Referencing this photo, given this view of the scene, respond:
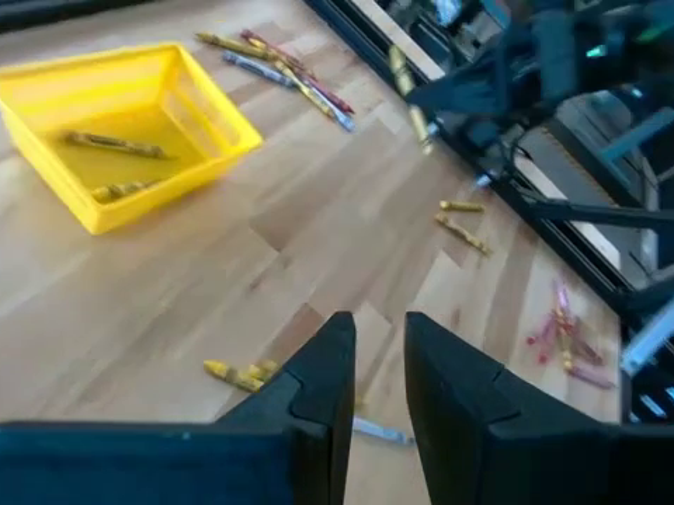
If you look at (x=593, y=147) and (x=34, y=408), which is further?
(x=593, y=147)

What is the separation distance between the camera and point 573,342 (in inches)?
23.18

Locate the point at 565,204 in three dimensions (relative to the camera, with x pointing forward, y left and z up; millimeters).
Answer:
(658, -333, 71)

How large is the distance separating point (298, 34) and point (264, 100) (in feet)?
0.53

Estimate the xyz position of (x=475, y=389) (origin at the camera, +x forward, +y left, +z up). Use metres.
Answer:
(0.068, -0.021, -0.021)

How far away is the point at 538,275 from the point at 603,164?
3538mm

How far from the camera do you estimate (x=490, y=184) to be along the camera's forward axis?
680 millimetres

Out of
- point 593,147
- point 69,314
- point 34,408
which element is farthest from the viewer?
point 593,147

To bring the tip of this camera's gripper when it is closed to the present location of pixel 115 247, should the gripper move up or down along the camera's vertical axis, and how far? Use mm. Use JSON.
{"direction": "up", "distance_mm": 23}

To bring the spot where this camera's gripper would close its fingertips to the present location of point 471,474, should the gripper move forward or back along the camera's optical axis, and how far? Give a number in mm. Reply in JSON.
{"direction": "back", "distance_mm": 45}

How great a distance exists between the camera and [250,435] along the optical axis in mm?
35

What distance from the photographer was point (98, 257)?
1.028ft

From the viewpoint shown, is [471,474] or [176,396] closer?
[471,474]

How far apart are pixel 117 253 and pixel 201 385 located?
111 mm

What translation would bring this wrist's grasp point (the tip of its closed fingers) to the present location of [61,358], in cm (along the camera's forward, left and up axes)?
(16.2, 17.6, -4.4)

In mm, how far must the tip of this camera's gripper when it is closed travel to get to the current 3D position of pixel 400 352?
323

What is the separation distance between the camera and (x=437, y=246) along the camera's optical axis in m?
0.53

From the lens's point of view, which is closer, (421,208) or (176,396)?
(176,396)

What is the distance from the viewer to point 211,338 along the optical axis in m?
0.33

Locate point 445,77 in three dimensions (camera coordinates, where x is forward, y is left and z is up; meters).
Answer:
(0.363, -0.087, 0.140)

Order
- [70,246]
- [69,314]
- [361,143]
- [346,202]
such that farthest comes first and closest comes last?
[361,143] → [346,202] → [70,246] → [69,314]

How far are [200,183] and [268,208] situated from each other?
0.07 meters

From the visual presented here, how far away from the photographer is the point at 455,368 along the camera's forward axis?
0.07 m

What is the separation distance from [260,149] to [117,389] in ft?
0.86

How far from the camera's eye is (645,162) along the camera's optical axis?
13.600ft

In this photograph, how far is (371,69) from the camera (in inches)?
25.92

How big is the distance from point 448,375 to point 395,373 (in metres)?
0.34
